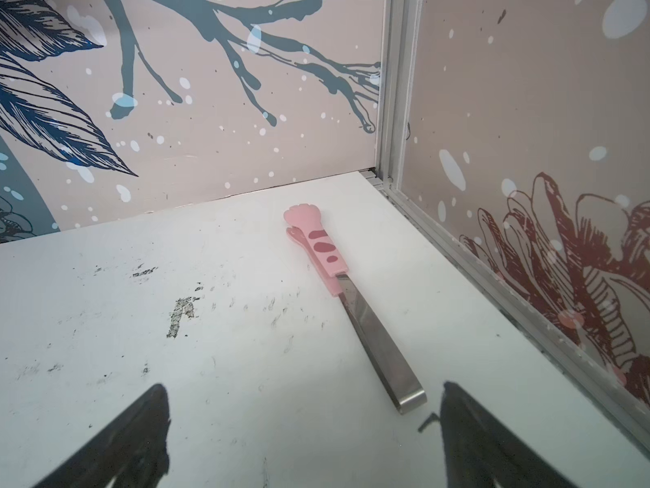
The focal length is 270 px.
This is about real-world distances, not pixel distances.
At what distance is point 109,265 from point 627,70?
1.664 feet

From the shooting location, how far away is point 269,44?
383mm

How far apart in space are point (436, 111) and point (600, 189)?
21.4 cm

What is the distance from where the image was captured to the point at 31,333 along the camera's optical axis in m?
0.248

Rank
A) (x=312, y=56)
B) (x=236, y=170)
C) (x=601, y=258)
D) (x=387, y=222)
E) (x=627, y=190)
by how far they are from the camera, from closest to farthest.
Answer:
(x=627, y=190) → (x=601, y=258) → (x=387, y=222) → (x=312, y=56) → (x=236, y=170)

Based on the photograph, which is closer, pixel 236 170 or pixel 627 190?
pixel 627 190

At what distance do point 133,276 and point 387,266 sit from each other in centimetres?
29.0

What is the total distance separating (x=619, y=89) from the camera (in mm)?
206

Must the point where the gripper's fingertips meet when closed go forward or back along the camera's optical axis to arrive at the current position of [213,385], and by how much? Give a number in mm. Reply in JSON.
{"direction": "forward", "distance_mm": 114}

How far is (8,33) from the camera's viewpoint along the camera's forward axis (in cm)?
29.8

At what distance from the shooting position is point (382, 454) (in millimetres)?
176

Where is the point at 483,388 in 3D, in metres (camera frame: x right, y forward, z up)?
(0.112, 0.205, -0.096)

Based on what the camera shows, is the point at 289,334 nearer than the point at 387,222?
Yes

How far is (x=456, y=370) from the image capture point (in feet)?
0.705

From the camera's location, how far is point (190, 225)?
381 millimetres

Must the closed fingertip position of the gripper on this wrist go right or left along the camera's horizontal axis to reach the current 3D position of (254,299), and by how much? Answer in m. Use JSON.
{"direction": "left", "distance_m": 0.064}

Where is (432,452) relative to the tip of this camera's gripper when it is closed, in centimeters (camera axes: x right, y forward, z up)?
(7.4, 8.2, -7.2)

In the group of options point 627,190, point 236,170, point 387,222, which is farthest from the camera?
point 236,170

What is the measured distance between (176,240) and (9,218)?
29.1 centimetres

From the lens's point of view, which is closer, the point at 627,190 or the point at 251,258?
the point at 627,190

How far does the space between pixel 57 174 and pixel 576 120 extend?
2.050 ft

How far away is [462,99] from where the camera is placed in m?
0.341

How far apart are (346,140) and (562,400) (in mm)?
418

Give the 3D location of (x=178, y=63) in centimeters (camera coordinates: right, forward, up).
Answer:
(-20.5, 36.3, 23.5)

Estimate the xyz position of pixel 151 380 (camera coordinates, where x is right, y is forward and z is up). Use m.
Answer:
(-0.141, 0.212, -0.103)

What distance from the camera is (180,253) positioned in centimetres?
33.4

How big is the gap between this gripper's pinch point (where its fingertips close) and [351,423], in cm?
11.7
